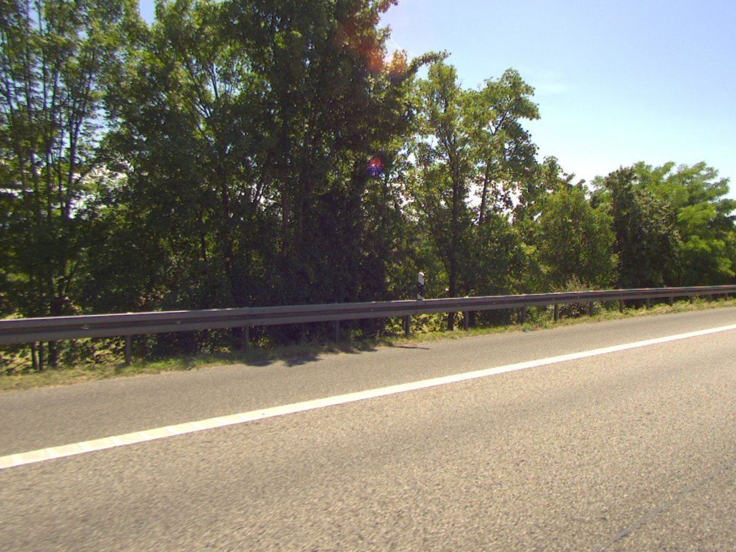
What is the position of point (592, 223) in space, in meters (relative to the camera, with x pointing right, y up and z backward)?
(9.41, 2.13, -24.59)

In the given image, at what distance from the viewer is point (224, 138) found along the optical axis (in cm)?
1216

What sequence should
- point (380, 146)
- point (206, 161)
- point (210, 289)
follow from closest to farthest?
point (210, 289), point (206, 161), point (380, 146)

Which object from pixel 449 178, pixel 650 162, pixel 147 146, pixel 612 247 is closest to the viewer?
pixel 147 146

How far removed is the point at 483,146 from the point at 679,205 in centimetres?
2285

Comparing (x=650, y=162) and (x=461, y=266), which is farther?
(x=650, y=162)

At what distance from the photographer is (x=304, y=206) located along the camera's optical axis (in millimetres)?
14239

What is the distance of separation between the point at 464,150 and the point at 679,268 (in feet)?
64.7

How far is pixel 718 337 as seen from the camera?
12.0 meters

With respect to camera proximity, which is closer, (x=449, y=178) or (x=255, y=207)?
(x=255, y=207)

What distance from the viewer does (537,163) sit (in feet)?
65.3

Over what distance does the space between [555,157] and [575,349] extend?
35.1 feet

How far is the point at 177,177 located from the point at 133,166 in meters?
2.09

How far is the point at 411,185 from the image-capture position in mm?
18020

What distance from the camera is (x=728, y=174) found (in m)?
37.6

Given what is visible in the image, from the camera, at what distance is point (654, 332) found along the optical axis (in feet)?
43.0

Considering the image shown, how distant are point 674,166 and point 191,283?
116ft

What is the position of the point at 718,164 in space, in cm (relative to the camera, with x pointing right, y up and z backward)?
(2238, 687, -3745)

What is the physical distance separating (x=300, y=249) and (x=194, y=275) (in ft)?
8.60

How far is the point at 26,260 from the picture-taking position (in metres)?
12.3

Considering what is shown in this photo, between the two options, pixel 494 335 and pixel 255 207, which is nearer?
pixel 494 335

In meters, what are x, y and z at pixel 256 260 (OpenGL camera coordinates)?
(-2.87, 0.39, -14.93)

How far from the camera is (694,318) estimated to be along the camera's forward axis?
1649 centimetres
